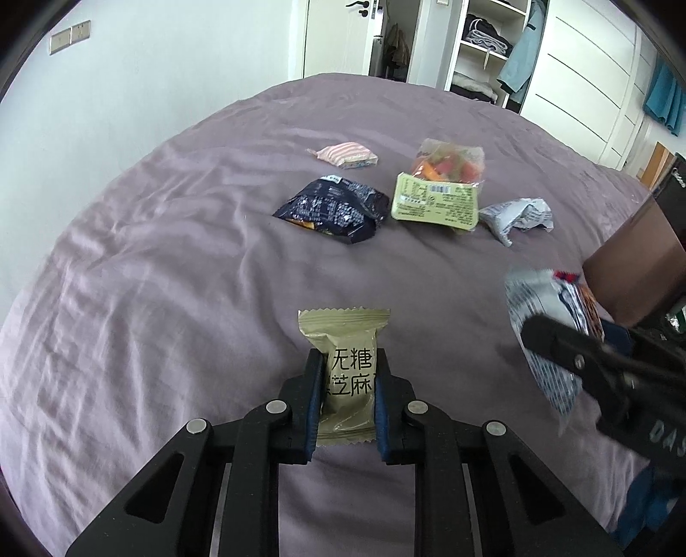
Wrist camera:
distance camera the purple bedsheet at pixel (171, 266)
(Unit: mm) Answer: It's about 153 mm away.
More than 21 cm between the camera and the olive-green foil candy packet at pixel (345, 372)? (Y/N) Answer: N
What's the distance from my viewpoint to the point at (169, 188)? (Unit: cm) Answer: Its depth is about 21.6 cm.
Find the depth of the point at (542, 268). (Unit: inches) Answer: It's 7.7 in away.
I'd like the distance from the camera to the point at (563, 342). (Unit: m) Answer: Somewhere near 0.083 m.
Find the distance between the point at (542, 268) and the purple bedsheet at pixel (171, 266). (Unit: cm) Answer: About 30.7 cm apart.
